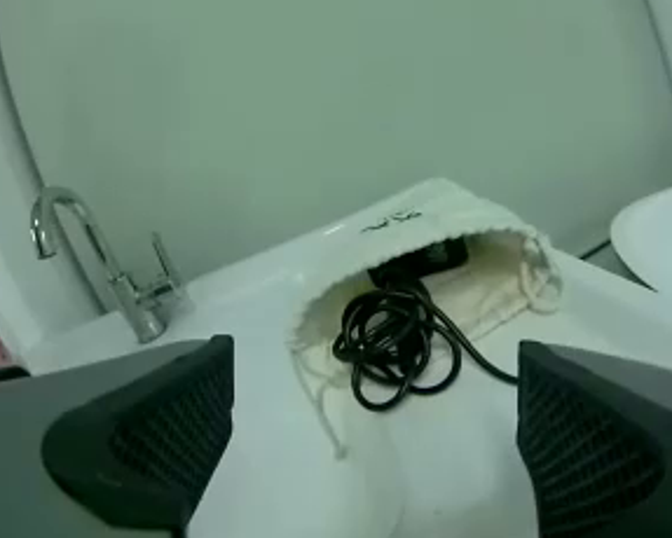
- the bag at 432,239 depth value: 28.1 centimeters
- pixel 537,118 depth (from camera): 65.5 centimeters
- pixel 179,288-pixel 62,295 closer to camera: pixel 179,288
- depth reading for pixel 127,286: 50.2 centimeters
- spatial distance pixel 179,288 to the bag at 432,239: 40.2 centimeters
